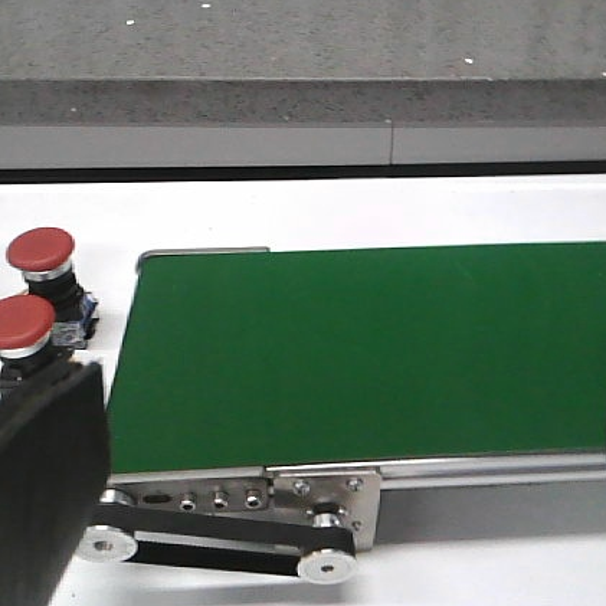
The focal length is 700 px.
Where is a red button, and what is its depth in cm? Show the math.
Position in the image: (42, 248)
Opposite edges: (7, 249), (72, 249)
Apparent size = 72 − 7 = 65 px
True size ≈ 3.7 cm
Distance from the camera = focal length × true size ÷ apparent size = 700 × 3.7 ÷ 65 = 39.8 cm
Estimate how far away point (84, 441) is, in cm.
8.9
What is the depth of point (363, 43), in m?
0.606
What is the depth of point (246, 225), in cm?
56.3
